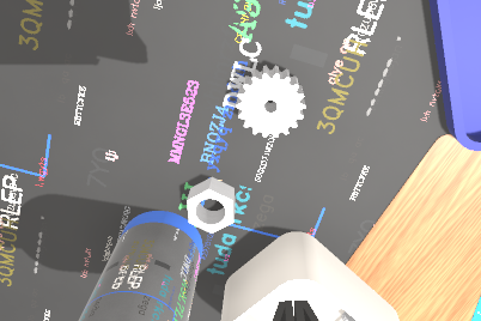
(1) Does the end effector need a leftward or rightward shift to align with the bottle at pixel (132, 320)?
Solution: I'd say left.
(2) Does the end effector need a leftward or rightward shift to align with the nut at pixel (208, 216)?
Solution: I'd say left.
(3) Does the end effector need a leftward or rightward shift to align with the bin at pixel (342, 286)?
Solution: I'd say right.
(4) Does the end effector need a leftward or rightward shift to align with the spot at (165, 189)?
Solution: I'd say left.
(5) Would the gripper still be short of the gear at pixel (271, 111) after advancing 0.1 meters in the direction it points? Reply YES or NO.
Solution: YES
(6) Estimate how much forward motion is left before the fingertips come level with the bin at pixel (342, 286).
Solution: Roughly 150 millimeters ahead of the tips.
